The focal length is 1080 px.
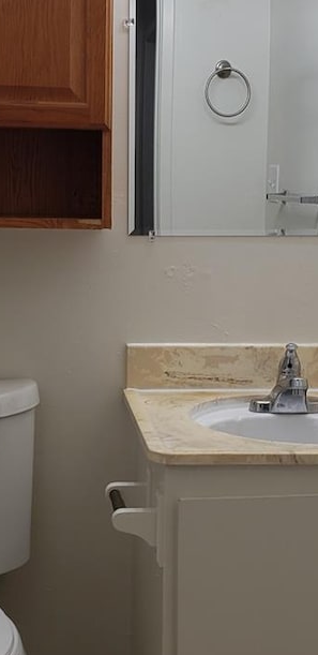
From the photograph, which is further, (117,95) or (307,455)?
(117,95)

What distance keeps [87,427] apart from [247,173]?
2.13ft

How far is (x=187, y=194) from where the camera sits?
89.7 inches

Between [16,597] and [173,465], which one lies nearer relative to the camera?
[173,465]

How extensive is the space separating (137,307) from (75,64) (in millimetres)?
550

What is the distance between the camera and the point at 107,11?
6.66ft

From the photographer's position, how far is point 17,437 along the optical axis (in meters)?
2.21

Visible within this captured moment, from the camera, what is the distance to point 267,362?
2354 mm

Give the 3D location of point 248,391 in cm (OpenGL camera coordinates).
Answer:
(19, -14, -232)

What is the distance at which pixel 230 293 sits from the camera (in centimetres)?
234

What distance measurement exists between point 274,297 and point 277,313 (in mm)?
36

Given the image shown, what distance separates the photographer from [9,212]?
2.26m

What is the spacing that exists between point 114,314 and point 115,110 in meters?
0.43

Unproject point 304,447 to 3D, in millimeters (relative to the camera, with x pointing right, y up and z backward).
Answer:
(248, -204, -1847)

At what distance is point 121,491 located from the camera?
2.33 metres

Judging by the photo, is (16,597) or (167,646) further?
(16,597)

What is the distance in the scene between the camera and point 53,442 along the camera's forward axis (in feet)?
7.76

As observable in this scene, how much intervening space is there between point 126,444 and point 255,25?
0.94 meters

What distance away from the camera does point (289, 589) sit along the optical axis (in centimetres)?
185

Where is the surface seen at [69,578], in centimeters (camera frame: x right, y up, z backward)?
(-20, -56, -242)

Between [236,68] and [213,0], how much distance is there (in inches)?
5.7
